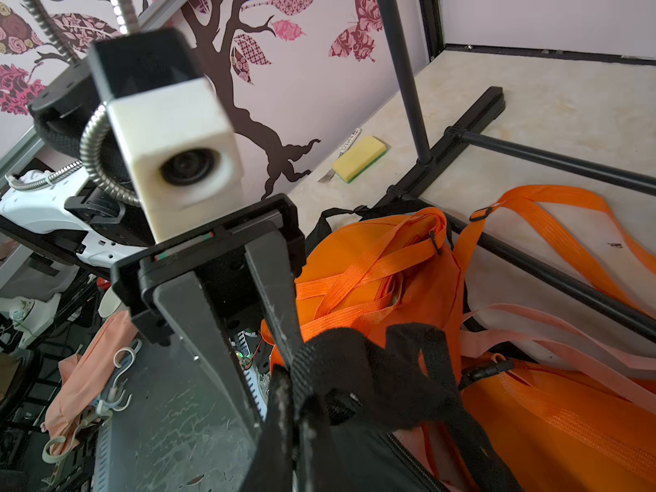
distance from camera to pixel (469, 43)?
72.9 cm
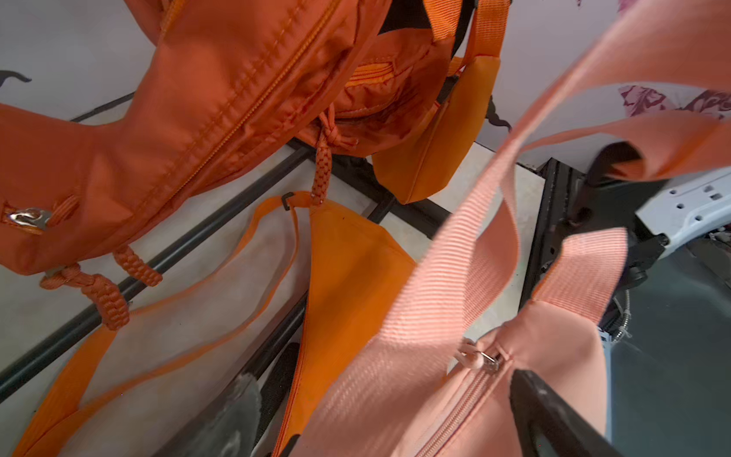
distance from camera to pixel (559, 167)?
61.9 cm
